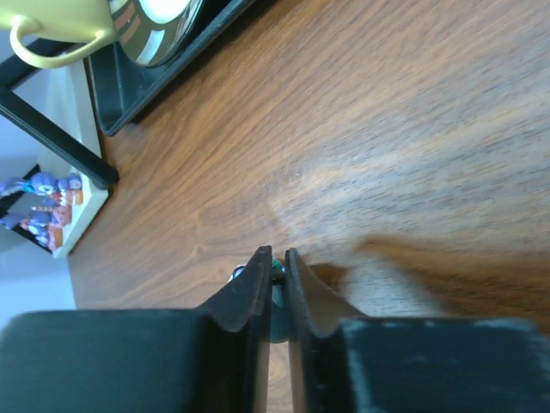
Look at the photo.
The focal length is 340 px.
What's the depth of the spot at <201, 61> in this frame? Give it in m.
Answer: 0.237 m
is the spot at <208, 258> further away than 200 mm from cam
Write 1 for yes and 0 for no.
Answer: 1
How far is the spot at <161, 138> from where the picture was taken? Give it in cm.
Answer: 30.4 cm
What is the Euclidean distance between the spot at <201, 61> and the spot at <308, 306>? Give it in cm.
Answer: 21.3 cm
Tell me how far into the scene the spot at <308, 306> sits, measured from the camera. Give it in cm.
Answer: 8.0 cm
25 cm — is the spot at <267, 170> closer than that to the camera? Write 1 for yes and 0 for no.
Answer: 1
